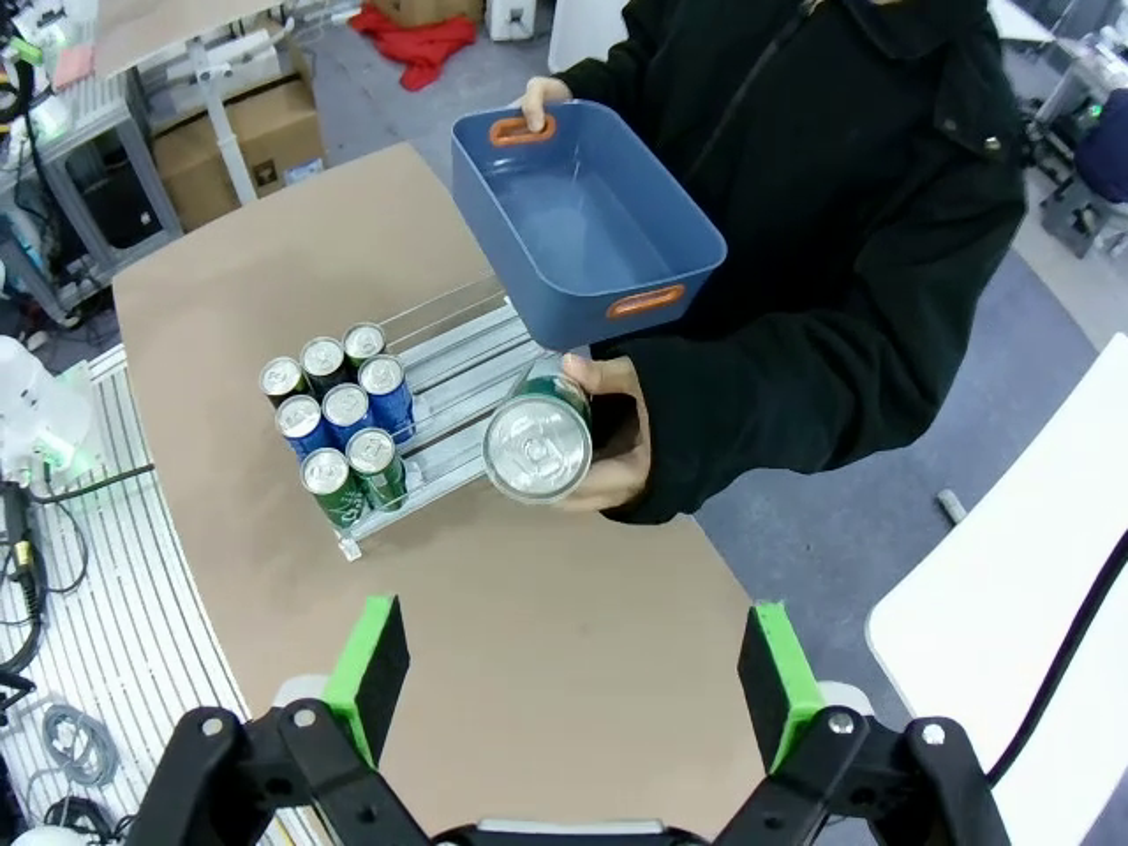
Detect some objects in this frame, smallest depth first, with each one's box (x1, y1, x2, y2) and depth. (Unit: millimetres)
- blue soda can: [275, 395, 333, 460]; 648 mm
- blue soda can: [323, 384, 375, 451]; 662 mm
- blue soda can: [358, 354, 414, 444]; 684 mm
- black soda can: [259, 356, 308, 409]; 685 mm
- black soda can: [300, 337, 352, 400]; 703 mm
- white wire rack: [0, 345, 321, 846]; 763 mm
- cardboard box: [153, 74, 326, 231]; 1755 mm
- red cloth: [349, 7, 476, 92]; 2479 mm

